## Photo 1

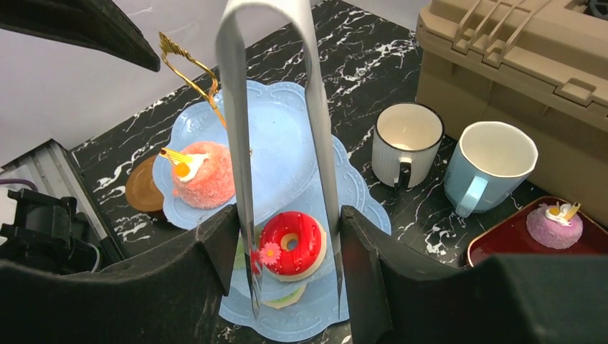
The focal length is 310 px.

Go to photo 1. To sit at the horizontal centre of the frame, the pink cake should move right.
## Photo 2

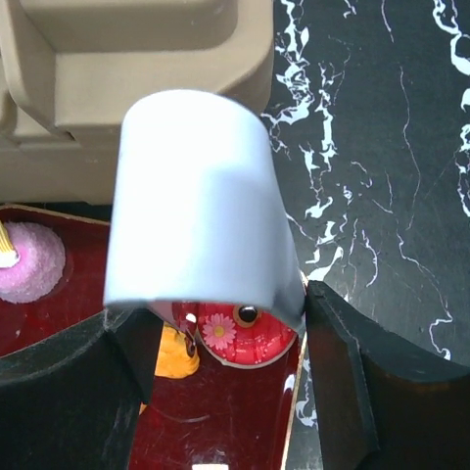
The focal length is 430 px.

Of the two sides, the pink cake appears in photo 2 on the left.
